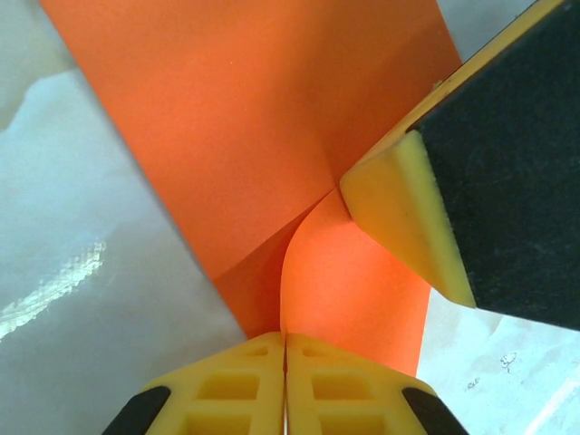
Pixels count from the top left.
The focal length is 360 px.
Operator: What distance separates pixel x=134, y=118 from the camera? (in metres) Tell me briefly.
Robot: Looks like 0.080 meters.
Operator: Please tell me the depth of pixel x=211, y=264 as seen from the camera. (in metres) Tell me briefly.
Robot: Somewhere near 0.088 meters.
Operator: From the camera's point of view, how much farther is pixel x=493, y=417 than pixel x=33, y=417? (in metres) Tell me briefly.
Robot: It's 0.043 meters deeper.
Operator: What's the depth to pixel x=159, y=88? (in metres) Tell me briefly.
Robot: It's roughly 0.081 meters from the lens.
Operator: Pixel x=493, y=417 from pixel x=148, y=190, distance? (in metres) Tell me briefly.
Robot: They're about 0.133 meters apart.
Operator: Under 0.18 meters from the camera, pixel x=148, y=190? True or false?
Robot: True.
